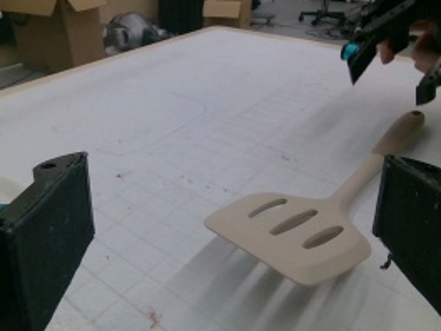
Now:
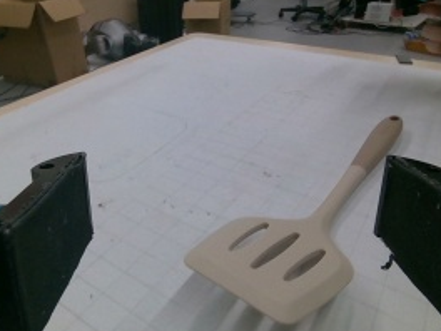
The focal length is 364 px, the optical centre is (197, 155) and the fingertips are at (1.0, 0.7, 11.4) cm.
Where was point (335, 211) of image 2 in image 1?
[354, 195]
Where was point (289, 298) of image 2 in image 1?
[309, 263]
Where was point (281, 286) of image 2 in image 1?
[300, 252]
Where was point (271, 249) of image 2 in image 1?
[289, 221]
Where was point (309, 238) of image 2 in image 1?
[327, 215]
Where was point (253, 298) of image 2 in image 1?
[273, 260]
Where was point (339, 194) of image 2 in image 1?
[358, 179]
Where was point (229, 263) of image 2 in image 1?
[249, 228]
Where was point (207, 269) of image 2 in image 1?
[227, 232]
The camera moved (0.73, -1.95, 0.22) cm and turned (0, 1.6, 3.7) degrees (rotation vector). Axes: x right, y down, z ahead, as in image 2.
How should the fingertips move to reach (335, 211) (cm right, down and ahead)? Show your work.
In image 1: (354, 195)
Lens distortion: small
Corrected for the turn = (354, 195) rotated by (0, -1.6, -3.7) degrees = (344, 185)
Parallax in y = 185 - 211 = -26 px
Pixels from centre = 185 - 155 = 30 px
Depth = (focal length * move down - pixels from centre * move ahead) / parallax = (364 * (-1.95) - 30 * 0.22) / (-26) = (-709.8 - 6.6) / (-26) = -716.4 / (-26) = 27.6 cm
Right of the camera = (x - centre x) * depth / focal length = (335 - 197) * 27.6 / 364 = 10.5 cm
Down from the camera = (y - centre y) * depth / focal length = (211 - 155) * 27.6 / 364 = 4.2 cm
Offset = (right, down, depth) - fingertips = (10.5, 4.2, 27.6) - (1.0, 0.7, 11.4) = (9.5, 3.5, 16.2) cm
Between the fingers? no
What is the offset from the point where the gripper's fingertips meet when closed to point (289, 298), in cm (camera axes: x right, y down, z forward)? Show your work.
In image 1: (309, 263)
Lens distortion: small
Corrected for the turn = (309, 263) rotated by (0, -1.6, -3.7) degrees = (305, 255)
Parallax in y = 255 - 298 = -43 px
Pixels from centre = 255 - 155 = 100 px
Depth = (focal length * move down - pixels from centre * move ahead) / parallax = (364 * (-1.95) - 100 * 0.22) / (-43) = (-709.8 - 22) / (-43) = -731.8 / (-43) = 17.0 cm
Right of the camera = (x - centre x) * depth / focal length = (289 - 197) * 17.0 / 364 = 4.3 cm
Down from the camera = (y - centre y) * depth / focal length = (298 - 155) * 17.0 / 364 = 6.7 cm
Offset = (right, down, depth) - fingertips = (4.3, 6.7, 17.0) - (1.0, 0.7, 11.4) = (3.3, 6.0, 5.6) cm
Between the fingers? no
